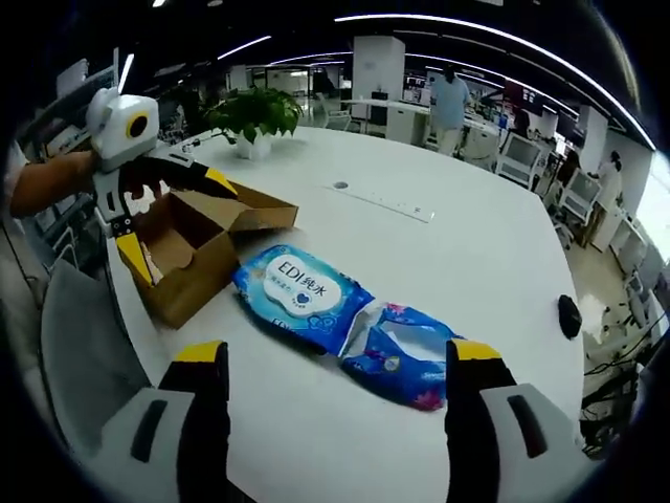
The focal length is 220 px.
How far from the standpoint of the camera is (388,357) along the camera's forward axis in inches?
7.80

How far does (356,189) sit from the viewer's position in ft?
1.848

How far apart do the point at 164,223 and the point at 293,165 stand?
0.450 m

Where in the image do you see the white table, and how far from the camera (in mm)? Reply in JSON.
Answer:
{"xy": [462, 232], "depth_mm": 437}

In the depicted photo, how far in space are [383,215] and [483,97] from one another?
20.469 feet

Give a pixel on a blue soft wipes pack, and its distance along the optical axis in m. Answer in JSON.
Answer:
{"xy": [314, 294], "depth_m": 0.273}

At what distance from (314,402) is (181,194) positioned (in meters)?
0.493

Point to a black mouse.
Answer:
[568,315]

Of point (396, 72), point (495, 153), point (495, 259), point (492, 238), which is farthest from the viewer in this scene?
point (396, 72)

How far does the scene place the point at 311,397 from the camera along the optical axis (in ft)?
0.691

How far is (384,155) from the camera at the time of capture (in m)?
0.777

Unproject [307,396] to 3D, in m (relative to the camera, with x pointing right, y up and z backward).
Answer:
(-0.033, -0.172, -0.211)

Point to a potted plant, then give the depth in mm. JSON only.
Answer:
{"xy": [257, 110], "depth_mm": 620}

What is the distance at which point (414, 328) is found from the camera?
0.719 ft

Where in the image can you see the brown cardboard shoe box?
[194,248]

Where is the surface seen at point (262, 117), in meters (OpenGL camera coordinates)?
(-0.259, 0.454, -0.647)

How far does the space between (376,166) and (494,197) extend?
41.8 centimetres

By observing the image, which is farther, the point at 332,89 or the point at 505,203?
the point at 332,89

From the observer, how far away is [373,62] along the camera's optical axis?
3968 mm

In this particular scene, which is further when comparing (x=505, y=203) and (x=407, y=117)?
(x=407, y=117)

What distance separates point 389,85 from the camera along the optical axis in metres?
4.236

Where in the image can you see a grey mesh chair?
(74, 355)

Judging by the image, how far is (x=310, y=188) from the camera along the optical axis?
56.6cm
